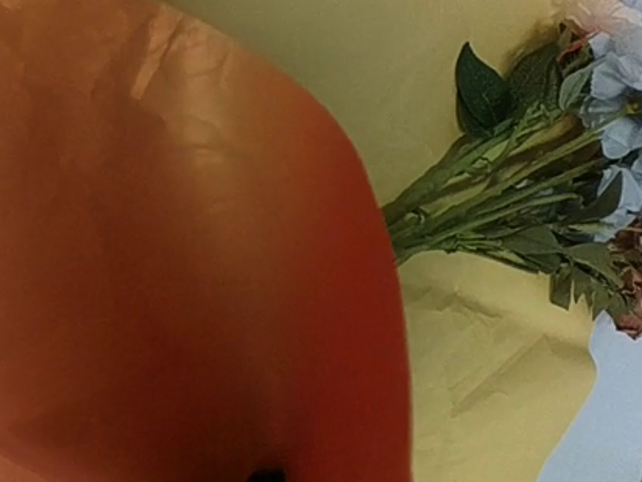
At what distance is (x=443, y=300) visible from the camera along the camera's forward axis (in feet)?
0.825

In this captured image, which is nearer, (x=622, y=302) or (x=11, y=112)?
(x=11, y=112)

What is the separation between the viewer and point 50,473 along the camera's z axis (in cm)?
13.5

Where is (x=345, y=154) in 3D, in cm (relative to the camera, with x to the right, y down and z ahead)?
(1.0, -3.3, 20.4)

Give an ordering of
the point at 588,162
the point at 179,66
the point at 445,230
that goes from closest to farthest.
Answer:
the point at 179,66 → the point at 445,230 → the point at 588,162

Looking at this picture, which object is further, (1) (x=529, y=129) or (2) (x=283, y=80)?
(1) (x=529, y=129)

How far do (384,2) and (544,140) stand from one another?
10.3 centimetres

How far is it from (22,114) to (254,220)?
8.1cm

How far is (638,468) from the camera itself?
0.547m

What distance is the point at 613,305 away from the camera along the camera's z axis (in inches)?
13.67

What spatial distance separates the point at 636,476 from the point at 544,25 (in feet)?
1.867

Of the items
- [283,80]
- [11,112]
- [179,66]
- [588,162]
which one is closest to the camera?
[11,112]

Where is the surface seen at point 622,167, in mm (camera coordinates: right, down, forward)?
(153, -36, 241)

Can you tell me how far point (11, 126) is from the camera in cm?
13.3

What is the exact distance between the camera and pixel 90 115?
0.147 metres

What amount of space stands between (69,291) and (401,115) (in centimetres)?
14.8

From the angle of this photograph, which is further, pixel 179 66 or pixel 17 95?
pixel 179 66

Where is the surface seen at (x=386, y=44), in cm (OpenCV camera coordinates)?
(2.8, -8.1, 21.1)

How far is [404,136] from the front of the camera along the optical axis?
0.730 feet

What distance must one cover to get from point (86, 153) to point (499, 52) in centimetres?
21.1

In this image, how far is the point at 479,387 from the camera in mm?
275

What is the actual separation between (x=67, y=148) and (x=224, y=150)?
0.167 feet

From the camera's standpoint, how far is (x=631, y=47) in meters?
0.232
